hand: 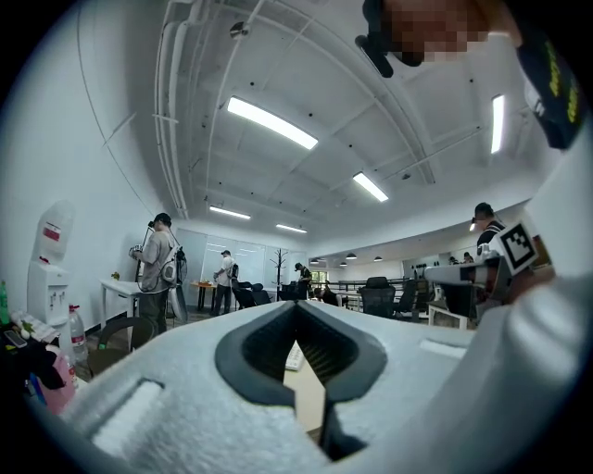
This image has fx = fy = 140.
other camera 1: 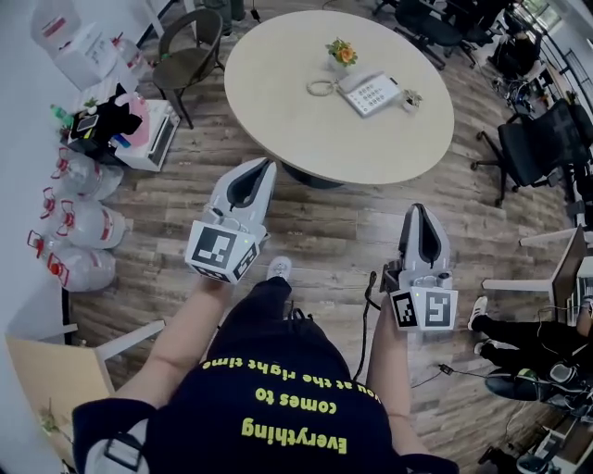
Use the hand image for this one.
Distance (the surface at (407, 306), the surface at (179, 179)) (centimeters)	567
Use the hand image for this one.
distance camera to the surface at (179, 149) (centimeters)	234
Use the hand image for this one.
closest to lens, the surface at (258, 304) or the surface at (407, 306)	surface at (258, 304)
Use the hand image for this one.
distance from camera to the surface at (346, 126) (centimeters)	212
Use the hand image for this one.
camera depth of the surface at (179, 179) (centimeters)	219
